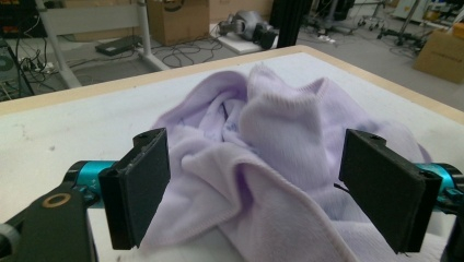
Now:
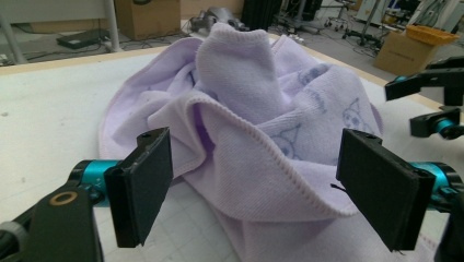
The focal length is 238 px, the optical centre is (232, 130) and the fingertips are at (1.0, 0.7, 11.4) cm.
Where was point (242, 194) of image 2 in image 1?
out of view
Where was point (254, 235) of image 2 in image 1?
out of view
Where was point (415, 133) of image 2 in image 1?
out of view
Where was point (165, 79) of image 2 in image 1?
[198, 110]
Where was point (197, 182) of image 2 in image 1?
[231, 234]
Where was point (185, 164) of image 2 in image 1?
[219, 213]
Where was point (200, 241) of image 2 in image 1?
out of view
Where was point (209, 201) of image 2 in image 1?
[244, 256]
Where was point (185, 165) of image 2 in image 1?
[219, 214]
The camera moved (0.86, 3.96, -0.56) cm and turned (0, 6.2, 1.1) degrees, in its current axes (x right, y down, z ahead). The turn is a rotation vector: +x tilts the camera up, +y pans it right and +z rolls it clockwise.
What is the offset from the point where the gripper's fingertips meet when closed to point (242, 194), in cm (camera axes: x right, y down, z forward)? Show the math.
Match in image 1: out of view, so can't triangulate
Estimated depth: about 12.6 cm
Right of the camera = (x - centre x) * depth / focal length = (242 - 232) * 12.6 / 238 = 0.5 cm
Down from the camera = (y - centre y) * depth / focal length = (194 - 130) * 12.6 / 238 = 3.4 cm
From the fingertips = (right, down, depth) - fingertips = (0.5, 3.4, 12.6) - (1.0, 0.7, 11.4) = (-0.5, 2.7, 1.2) cm
Is that point where the fingertips would close? no
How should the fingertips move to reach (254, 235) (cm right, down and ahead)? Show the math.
Match in image 1: out of view, so can't triangulate
Estimated depth: about 14.9 cm
Right of the camera = (x - centre x) * depth / focal length = (254 - 232) * 14.9 / 238 = 1.4 cm
Down from the camera = (y - centre y) * depth / focal length = (235 - 130) * 14.9 / 238 = 6.6 cm
From the fingertips = (right, down, depth) - fingertips = (1.4, 6.6, 14.9) - (1.0, 0.7, 11.4) = (0.4, 5.9, 3.5) cm
Is that point where the fingertips would close? no
